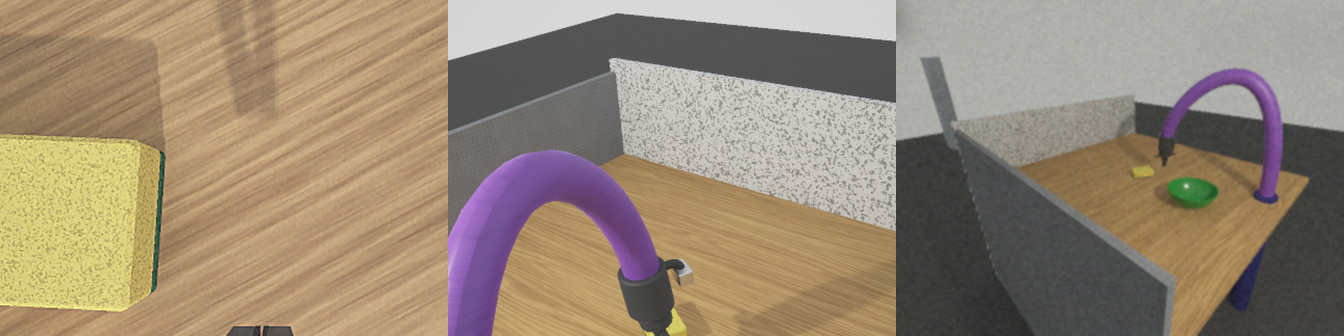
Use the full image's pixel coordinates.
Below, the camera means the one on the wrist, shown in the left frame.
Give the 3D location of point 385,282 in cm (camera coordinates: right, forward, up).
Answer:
(7.1, 16.3, -5.0)

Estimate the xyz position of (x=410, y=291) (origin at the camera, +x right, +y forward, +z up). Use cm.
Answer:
(8.1, 16.1, -5.4)

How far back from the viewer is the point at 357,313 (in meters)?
0.164

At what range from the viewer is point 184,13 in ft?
0.624

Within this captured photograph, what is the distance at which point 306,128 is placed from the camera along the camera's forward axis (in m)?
0.175

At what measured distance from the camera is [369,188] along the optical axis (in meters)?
0.168

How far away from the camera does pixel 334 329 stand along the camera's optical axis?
6.50 inches

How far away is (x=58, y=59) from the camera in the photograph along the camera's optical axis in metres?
0.198

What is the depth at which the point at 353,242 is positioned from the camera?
167 mm

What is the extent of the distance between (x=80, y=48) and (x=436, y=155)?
170 mm

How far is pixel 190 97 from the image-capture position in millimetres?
186

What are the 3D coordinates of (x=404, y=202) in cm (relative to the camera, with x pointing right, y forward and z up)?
(8.0, 16.5, -1.5)

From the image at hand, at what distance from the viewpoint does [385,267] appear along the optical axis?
0.537 feet

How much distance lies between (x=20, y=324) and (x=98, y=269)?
0.067 metres
